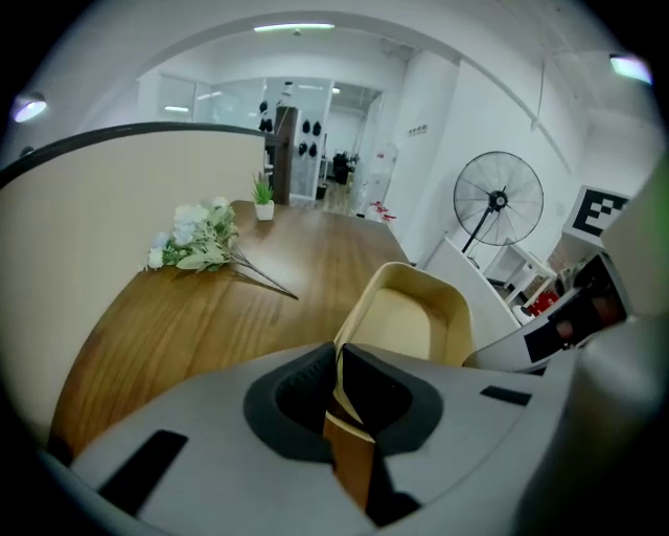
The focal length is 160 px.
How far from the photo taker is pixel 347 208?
3.101 m

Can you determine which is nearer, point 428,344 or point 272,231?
point 428,344

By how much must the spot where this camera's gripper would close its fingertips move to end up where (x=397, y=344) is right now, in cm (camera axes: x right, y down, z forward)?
(5.6, 3.1, 4.0)

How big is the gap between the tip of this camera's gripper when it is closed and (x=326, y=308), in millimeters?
130

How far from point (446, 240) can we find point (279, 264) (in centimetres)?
34.5

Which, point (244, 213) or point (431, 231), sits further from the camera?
point (431, 231)

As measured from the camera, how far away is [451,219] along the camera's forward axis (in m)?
1.343

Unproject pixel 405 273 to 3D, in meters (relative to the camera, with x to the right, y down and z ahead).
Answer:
(0.084, 0.010, 0.185)

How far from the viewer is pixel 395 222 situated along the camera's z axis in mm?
1762

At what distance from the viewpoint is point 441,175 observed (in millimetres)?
1111

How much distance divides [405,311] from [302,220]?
1.309ft

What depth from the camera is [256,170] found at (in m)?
0.618

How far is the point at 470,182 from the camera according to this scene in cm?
109.5

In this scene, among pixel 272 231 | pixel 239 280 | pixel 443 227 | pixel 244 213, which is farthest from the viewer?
pixel 443 227

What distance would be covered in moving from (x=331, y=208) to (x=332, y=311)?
9.586 ft

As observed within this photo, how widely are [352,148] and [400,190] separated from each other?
3.901 m

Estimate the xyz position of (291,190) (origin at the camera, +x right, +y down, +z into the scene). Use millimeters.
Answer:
(-959, -1584, 3045)

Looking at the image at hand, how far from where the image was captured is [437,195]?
1221 millimetres

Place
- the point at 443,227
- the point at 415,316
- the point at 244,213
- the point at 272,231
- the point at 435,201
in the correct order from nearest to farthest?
1. the point at 415,316
2. the point at 272,231
3. the point at 244,213
4. the point at 435,201
5. the point at 443,227

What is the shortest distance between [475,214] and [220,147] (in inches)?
73.99

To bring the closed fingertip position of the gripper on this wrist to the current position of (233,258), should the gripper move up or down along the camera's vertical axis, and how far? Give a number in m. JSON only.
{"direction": "up", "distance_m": 0.067}

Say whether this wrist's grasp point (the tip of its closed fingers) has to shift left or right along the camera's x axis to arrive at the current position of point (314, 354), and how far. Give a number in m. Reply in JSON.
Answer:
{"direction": "left", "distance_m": 0.022}

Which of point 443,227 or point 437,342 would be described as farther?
point 443,227

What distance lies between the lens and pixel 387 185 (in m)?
2.147

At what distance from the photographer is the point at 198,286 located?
0.212m

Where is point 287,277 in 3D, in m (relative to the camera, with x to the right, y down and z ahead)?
(-0.087, 0.022, 0.272)

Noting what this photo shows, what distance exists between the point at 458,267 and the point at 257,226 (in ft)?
1.562
